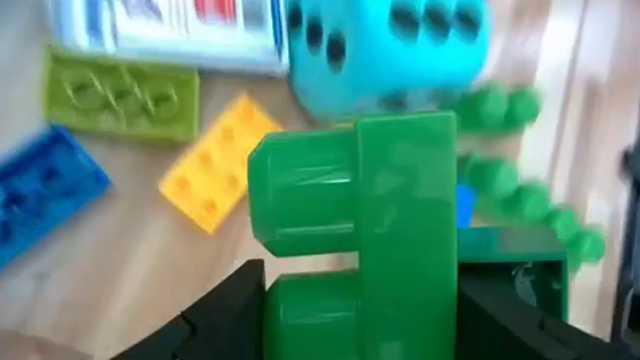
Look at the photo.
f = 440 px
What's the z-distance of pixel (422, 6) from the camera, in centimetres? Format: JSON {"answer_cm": 20.0}
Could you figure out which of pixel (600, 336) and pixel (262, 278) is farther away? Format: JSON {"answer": "pixel (600, 336)"}
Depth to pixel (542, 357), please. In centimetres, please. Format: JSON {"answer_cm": 6.0}
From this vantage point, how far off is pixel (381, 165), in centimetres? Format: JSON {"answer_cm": 7.9}
